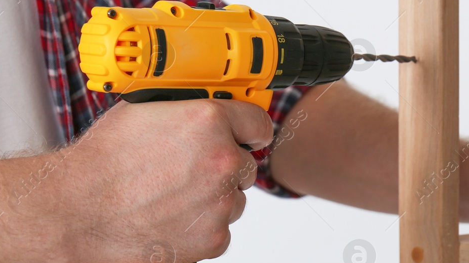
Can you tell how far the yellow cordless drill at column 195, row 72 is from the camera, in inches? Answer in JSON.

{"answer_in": 23.7}

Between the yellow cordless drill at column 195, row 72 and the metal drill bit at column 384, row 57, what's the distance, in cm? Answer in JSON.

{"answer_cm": 11.3}

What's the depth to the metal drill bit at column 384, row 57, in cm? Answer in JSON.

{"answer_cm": 63.0}

